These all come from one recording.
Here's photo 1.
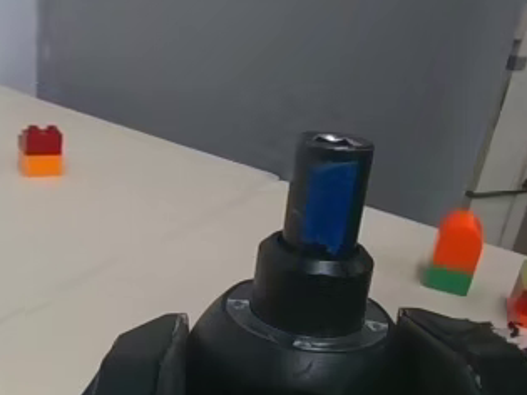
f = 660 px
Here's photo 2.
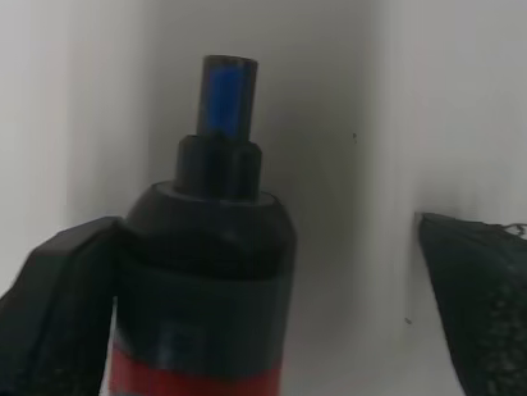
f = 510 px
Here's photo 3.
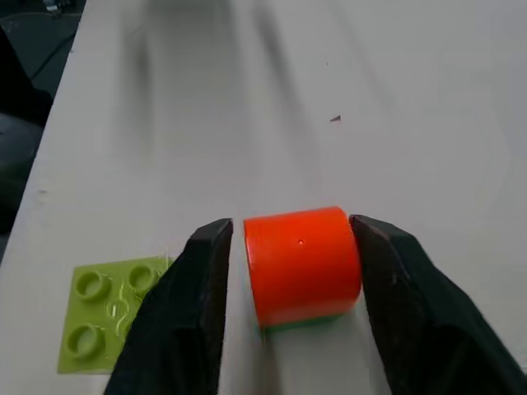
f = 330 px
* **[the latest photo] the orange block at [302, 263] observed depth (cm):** 9.2
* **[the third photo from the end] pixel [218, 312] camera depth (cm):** 9.5
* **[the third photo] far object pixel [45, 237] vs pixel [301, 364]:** pixel [45, 237]
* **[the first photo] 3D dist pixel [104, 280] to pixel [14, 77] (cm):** 60.8
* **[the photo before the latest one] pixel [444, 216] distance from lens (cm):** 10.4
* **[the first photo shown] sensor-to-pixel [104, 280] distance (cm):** 42.4
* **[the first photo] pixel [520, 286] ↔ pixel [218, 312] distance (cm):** 40.1
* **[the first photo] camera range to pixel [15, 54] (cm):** 92.6
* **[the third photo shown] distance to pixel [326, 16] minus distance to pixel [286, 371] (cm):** 11.1
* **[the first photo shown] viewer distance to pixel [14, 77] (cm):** 93.5
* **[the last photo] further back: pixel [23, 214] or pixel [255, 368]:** pixel [23, 214]
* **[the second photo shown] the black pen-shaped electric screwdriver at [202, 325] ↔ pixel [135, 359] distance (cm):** 1.4
